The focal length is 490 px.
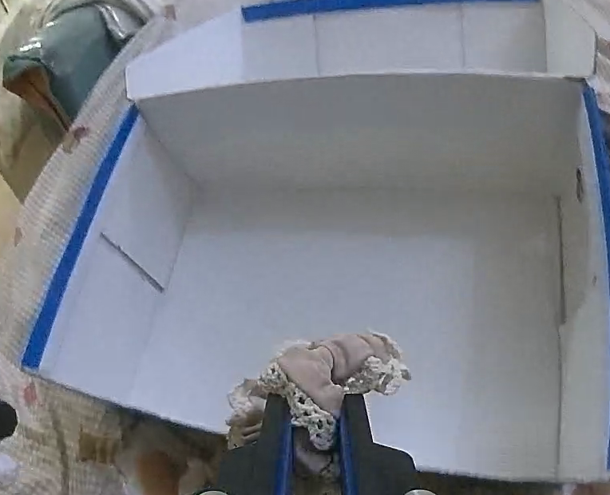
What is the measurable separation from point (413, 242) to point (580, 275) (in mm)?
132

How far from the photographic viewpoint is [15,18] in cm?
72.7

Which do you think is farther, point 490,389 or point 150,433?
point 150,433

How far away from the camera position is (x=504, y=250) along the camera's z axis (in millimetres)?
345

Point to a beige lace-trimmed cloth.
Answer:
[327, 366]

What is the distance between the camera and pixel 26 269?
48.4 cm

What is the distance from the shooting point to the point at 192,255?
0.427 meters

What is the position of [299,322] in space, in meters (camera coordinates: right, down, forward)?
(-0.004, 0.056, 0.362)

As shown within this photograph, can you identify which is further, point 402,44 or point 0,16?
point 0,16

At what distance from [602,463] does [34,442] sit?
0.411 meters

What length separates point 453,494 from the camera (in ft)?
0.866

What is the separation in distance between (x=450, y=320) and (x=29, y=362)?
0.939ft

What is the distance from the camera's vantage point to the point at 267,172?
16.40 inches

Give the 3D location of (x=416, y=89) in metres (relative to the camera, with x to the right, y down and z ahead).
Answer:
(0.071, -0.103, 0.303)

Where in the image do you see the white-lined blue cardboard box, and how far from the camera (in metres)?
(129, 148), 0.364 metres

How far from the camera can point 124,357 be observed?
0.365m

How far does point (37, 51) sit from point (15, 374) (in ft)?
1.360

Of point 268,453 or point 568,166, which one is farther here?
point 568,166

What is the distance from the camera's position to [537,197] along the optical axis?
1.168ft
